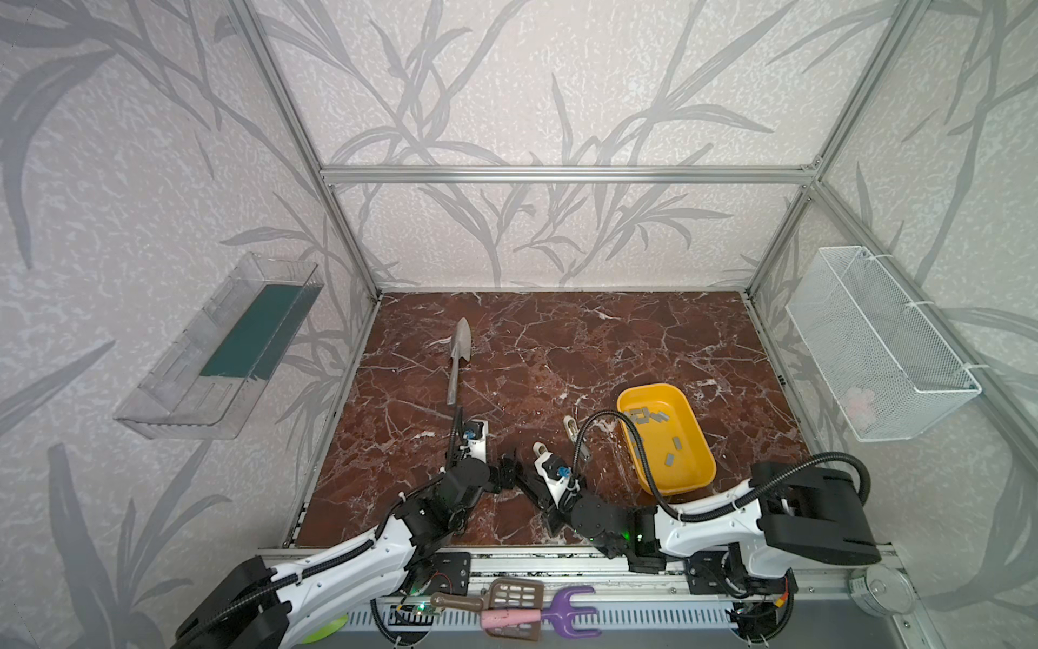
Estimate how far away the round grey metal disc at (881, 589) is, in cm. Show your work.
Physical size ≈ 8.2 cm
Edges: (874, 612), (888, 566)
Size in the image = √((888 − 874)² + (612 − 566)²) = 48 px
Focal length ≈ 400 px
Distance = focal length × physical size ÷ size in the image = 400 × 8.2 ÷ 48 = 68.3 cm
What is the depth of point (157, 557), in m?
0.588
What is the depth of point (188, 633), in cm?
43.2
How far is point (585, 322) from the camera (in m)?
1.169
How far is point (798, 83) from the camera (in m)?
0.837
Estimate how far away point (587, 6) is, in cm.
73.3
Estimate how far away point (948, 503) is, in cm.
68.1
